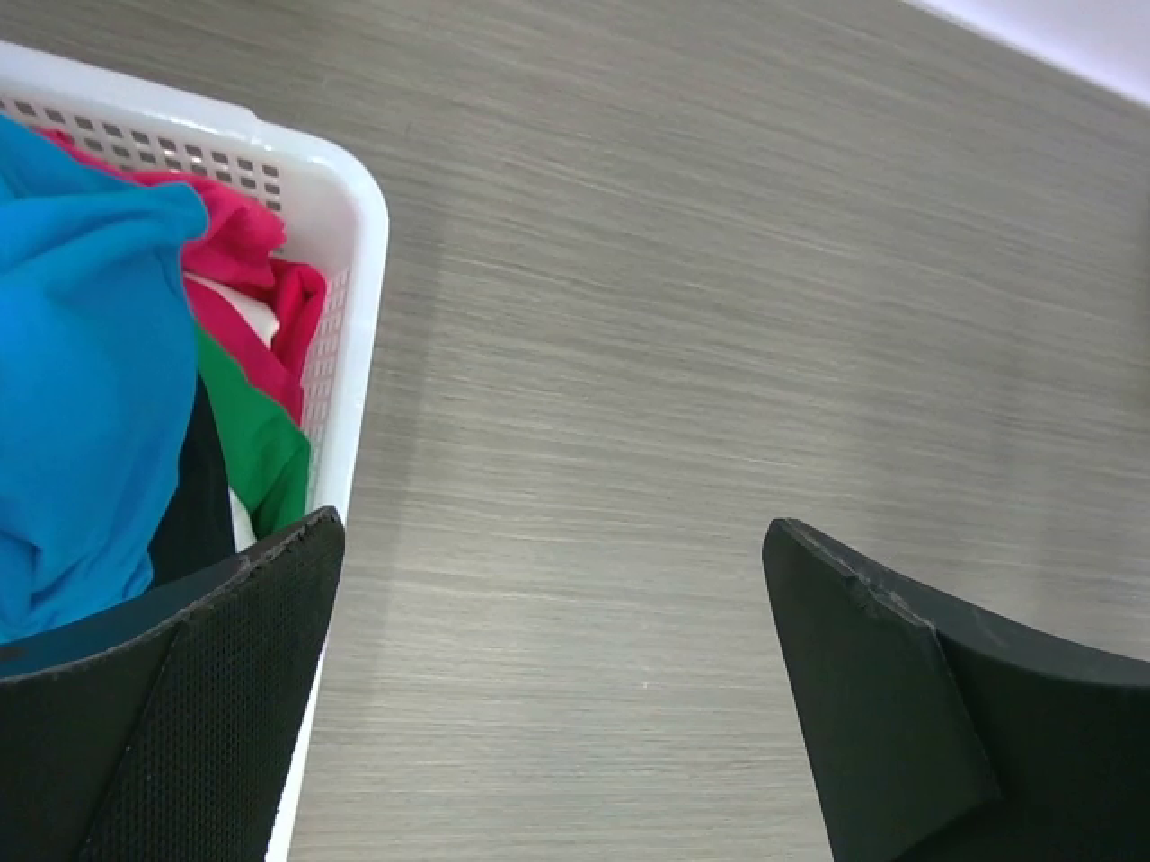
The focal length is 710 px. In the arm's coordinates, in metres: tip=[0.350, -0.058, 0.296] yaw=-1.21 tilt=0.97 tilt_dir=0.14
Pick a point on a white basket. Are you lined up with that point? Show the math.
White basket: pixel (137, 124)
Going straight down, the gripper lands at: (422, 494)
Gap right in the image ≈ -0.128 m
Gap up in the image ≈ 0.154 m
Image right, in the arm's axes = (cos(yaw), sin(yaw)) = (cos(-1.21), sin(-1.21)) = (0.353, -0.936)
Image up, in the arm's axes = (-sin(yaw), cos(yaw)) = (0.936, 0.353)
Move = gap right · image right + gap up · image up = -0.128 · (0.353, -0.936) + 0.154 · (0.936, 0.353) = (0.099, 0.174) m
New position = tip + move = (0.350, -0.058) + (0.099, 0.174) = (0.449, 0.116) m
Length of the move = √(0.099² + 0.174²) = 0.200 m
Lined up (within 0.02 m)? 0.200 ≥ 0.02, so no
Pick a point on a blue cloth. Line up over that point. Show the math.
Blue cloth: pixel (97, 340)
Going straight down, the gripper lands at: (422, 494)
Gap right in the image ≈ -0.115 m
Gap up in the image ≈ 0.051 m
Image right, in the arm's axes = (cos(yaw), sin(yaw)) = (cos(-1.21), sin(-1.21)) = (0.353, -0.936)
Image up, in the arm's axes = (-sin(yaw), cos(yaw)) = (0.936, 0.353)
Move = gap right · image right + gap up · image up = -0.115 · (0.353, -0.936) + 0.051 · (0.936, 0.353) = (0.007, 0.126) m
New position = tip + move = (0.350, -0.058) + (0.007, 0.126) = (0.357, 0.068) m
Length of the move = √(0.007² + 0.126²) = 0.126 m
Lined up before the move (within 0.02 m)? 0.126 ≥ 0.02, so no
